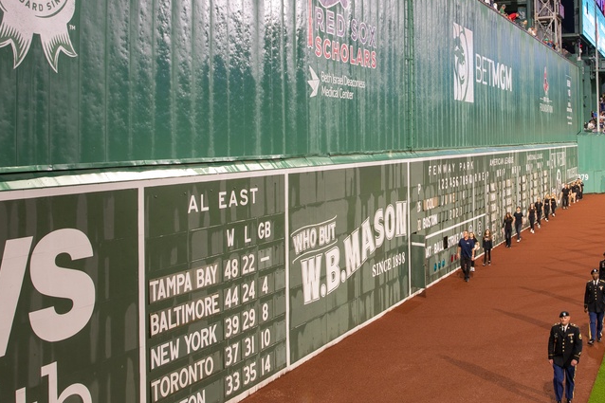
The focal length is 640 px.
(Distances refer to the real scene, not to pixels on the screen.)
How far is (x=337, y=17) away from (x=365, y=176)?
11.7 feet

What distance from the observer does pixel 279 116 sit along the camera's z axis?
11.5m

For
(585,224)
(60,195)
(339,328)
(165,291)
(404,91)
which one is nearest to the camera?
(60,195)

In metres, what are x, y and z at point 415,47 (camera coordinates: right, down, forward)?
(3.16, -4.28, 17.32)

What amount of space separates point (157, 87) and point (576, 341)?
6.91 m

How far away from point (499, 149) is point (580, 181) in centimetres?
2001

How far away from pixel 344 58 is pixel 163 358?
7604 mm

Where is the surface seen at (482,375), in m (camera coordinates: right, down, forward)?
(3.08, 2.96, 10.90)

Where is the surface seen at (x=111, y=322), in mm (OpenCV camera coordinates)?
(-2280, 1445, 7998)

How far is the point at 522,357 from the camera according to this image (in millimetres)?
11673

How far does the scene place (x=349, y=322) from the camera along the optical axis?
13569 millimetres

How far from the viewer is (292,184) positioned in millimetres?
11531

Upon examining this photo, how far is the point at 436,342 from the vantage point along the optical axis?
1282 centimetres

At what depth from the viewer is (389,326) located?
1420 cm

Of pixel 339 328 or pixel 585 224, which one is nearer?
pixel 339 328

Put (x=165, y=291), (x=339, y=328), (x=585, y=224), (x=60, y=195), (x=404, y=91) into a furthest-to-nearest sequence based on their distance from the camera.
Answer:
(x=585, y=224) → (x=404, y=91) → (x=339, y=328) → (x=165, y=291) → (x=60, y=195)

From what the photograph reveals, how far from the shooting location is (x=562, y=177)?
38.0 m

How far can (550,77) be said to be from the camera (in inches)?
1396

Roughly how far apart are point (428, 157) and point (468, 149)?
466 centimetres

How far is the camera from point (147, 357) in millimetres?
8512

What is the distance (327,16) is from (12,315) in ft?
28.0
